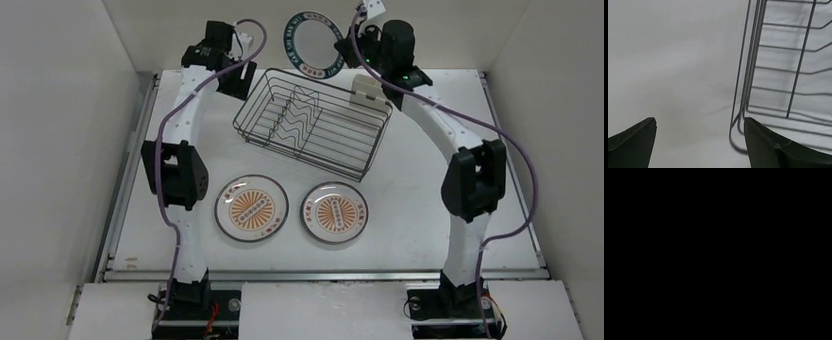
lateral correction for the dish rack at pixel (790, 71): 137mm right
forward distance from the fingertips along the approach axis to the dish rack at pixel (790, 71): 134mm
